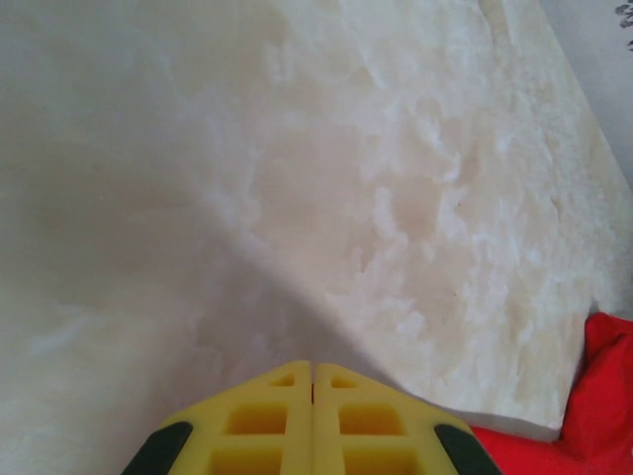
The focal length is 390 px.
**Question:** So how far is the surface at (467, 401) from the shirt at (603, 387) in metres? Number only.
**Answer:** 0.197

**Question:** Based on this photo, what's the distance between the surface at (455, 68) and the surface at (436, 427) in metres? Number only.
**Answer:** 0.208

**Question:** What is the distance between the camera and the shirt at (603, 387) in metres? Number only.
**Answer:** 0.339

